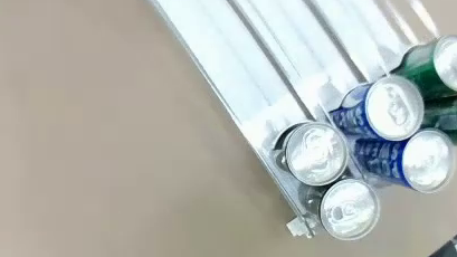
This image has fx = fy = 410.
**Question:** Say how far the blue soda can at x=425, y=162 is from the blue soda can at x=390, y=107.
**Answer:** It's about 5.4 centimeters.

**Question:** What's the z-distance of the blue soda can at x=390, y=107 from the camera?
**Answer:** 30.1 centimeters, roughly.

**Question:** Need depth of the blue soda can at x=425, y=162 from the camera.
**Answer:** The blue soda can at x=425, y=162 sits about 30.4 centimeters away.

